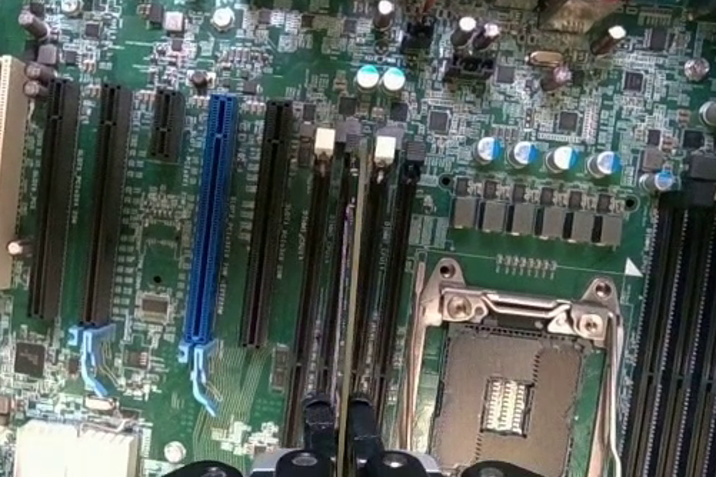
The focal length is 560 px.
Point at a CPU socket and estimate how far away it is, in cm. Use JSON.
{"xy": [508, 387], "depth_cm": 20.5}
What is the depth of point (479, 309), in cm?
20.3
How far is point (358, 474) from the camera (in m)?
0.116
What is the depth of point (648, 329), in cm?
20.2
